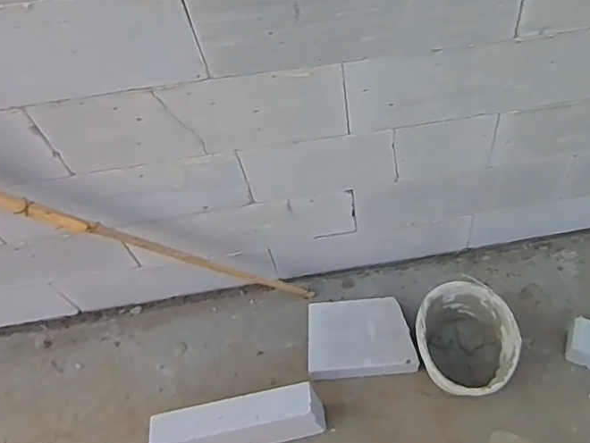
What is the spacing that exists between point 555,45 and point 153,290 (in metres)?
1.32

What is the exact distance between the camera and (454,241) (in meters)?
1.58

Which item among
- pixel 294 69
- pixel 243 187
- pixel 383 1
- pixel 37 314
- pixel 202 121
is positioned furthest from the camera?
pixel 37 314

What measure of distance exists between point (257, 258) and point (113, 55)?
758 mm

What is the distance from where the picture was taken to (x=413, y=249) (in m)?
1.59

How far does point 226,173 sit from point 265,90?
0.26 metres

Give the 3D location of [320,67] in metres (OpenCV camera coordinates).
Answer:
(0.052, -0.308, 1.008)

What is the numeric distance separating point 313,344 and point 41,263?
0.78 meters

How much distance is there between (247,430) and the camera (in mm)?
1271

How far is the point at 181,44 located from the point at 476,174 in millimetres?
801

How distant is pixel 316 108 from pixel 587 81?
624mm

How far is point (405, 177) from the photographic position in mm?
1300

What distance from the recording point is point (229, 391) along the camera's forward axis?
60.25 inches

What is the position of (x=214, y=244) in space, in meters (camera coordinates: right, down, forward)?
(-0.218, 0.060, 1.479)

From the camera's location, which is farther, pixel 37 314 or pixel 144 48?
pixel 37 314

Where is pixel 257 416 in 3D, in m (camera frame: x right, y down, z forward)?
(-0.084, 0.460, 1.273)

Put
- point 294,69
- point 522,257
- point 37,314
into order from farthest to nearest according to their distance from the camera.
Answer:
point 37,314 > point 522,257 > point 294,69

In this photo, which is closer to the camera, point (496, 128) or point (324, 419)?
point (496, 128)

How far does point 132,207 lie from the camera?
1.32m

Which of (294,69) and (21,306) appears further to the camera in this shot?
(21,306)

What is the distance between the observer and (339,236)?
150.2cm

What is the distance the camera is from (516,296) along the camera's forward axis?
5.071ft

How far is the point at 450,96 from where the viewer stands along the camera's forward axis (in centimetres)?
107.7
